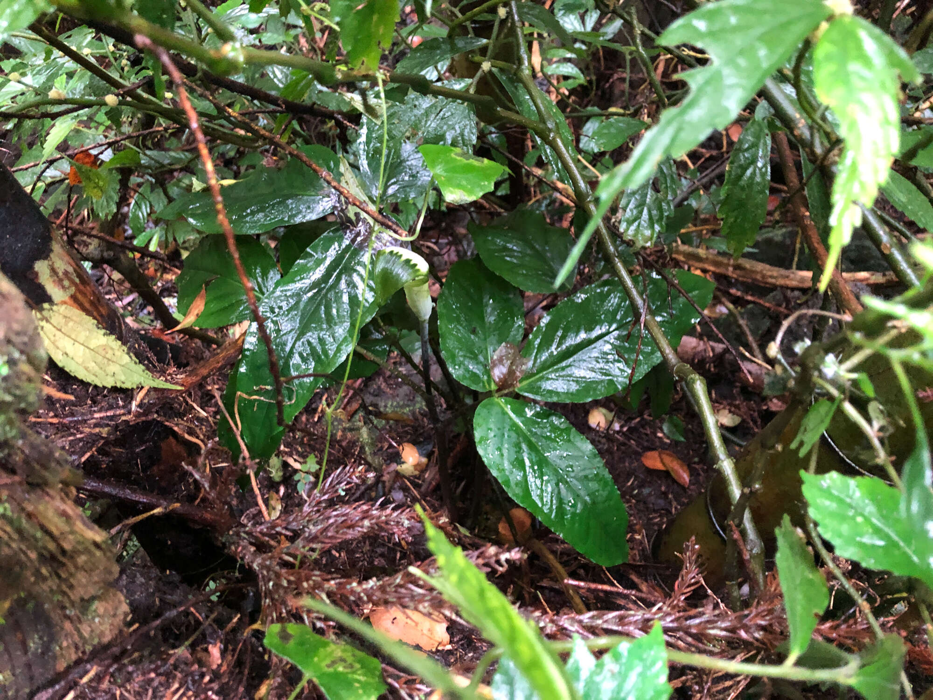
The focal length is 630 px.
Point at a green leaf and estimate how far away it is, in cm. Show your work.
Position in the image: (858, 115)
Edge pixels: (823, 289), (864, 20)
Span in the image = √((864 − 823)² + (289 − 20)²) = 272 px
Real span ≈ 8.8 cm
Depth = focal length × real span / span in the image = 630 × 8.8 / 272 = 20.4 cm
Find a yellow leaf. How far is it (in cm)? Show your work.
Position in the image: (89, 350)
Edge pixels: (33, 312), (181, 387)
Span in the image = √((181 − 33)² + (387 − 312)²) = 166 px
Real span ≈ 9.1 cm
Depth = focal length × real span / span in the image = 630 × 9.1 / 166 = 34.5 cm
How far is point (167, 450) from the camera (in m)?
0.41
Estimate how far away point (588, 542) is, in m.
0.45
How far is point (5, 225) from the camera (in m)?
0.34
